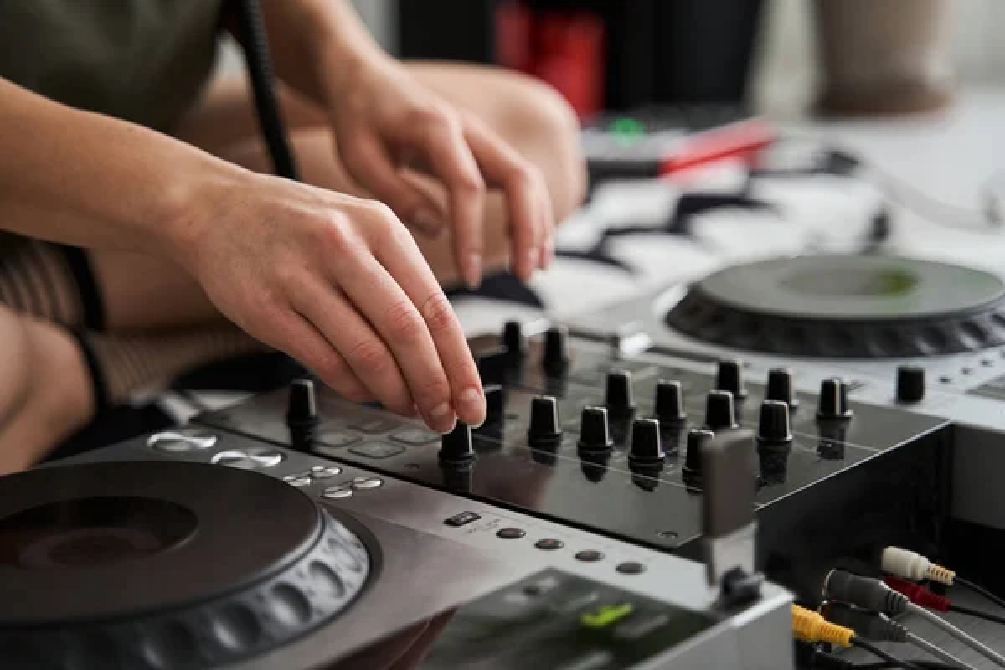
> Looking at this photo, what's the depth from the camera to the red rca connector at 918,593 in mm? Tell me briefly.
1022 mm.
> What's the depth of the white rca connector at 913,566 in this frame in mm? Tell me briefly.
Close to 1028 mm.
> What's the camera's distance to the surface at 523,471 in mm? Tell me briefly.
Its depth is about 1012 mm.
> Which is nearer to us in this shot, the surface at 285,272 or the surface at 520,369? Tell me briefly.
The surface at 285,272 is closer.
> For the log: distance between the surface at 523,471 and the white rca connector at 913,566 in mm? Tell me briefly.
It comes to 184 mm.
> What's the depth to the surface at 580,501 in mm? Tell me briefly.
That's 967 mm.
